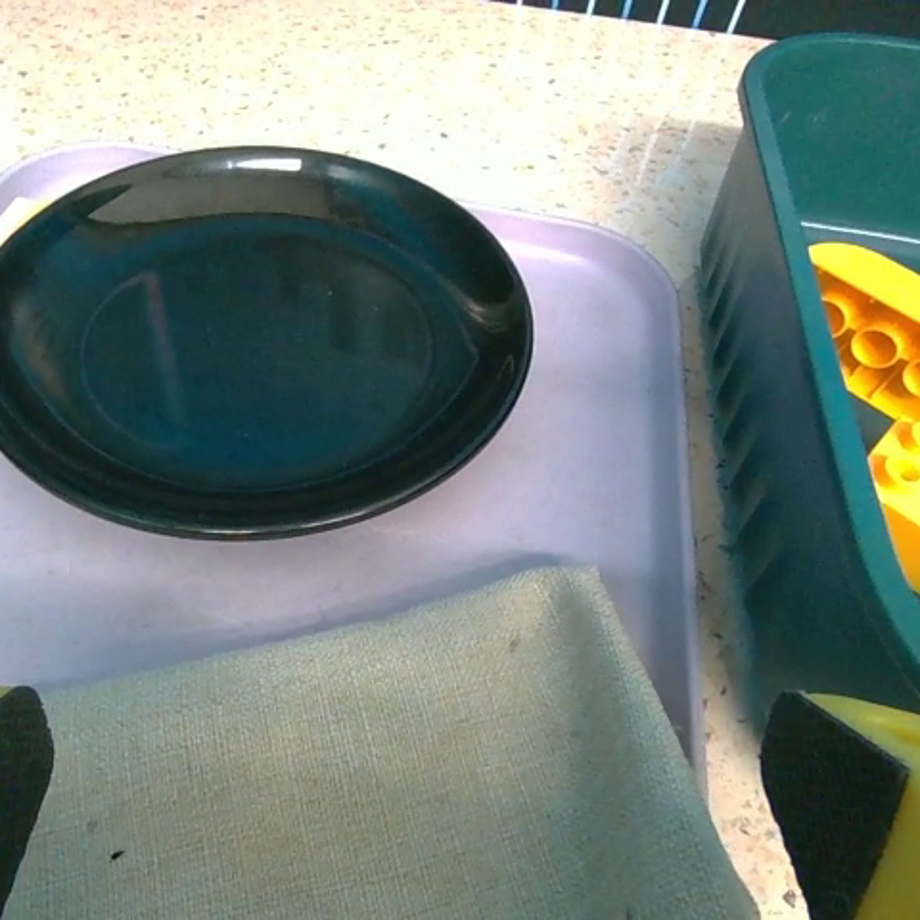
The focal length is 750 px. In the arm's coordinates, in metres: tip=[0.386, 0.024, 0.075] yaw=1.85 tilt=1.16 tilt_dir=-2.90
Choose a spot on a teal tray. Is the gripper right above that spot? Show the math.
Teal tray: pixel (779, 441)
Where the gripper would land: (380, 824)
Error right in the image ≈ 0.084 m
Error up in the image ≈ 0.074 m
Image right, in the arm's axes = (cos(yaw), sin(yaw)) = (cos(1.85), sin(1.85)) = (-0.276, 0.961)
Image up, in the arm's axes = (-sin(yaw), cos(yaw)) = (-0.961, -0.276)
Move = error right · image right + error up · image up = 0.084 · (-0.276, 0.961) + 0.074 · (-0.961, -0.276) = (-0.094, 0.060) m
Goal = tip + move = (0.386, 0.024) + (-0.094, 0.060) = (0.292, 0.084) m
Length of the move = √((-0.094)² + 0.060²) = 0.112 m
Lined up (within 0.02 m)? 0.112 ≥ 0.02, so no
